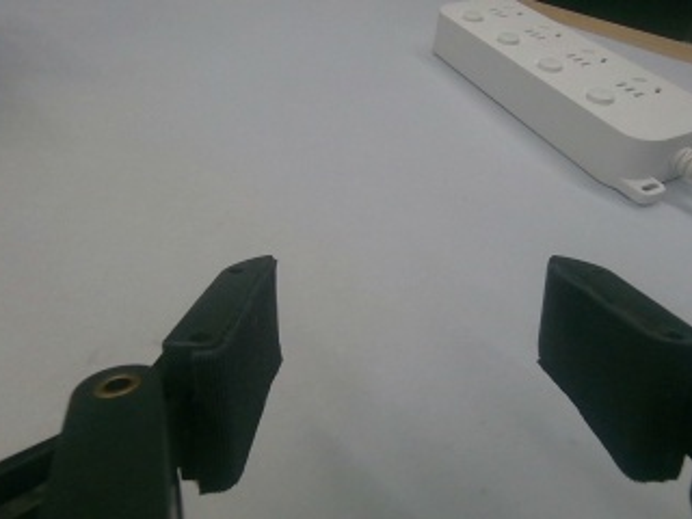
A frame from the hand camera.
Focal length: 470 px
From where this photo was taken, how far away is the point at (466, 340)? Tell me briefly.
181 mm, roughly.
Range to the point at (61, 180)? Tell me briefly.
Roughly 250 mm.
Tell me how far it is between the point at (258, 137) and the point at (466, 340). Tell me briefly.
Best guess: 175 mm.
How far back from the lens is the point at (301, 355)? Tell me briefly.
I'd estimate 176 mm.
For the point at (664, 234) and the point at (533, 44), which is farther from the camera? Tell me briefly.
The point at (533, 44) is further.
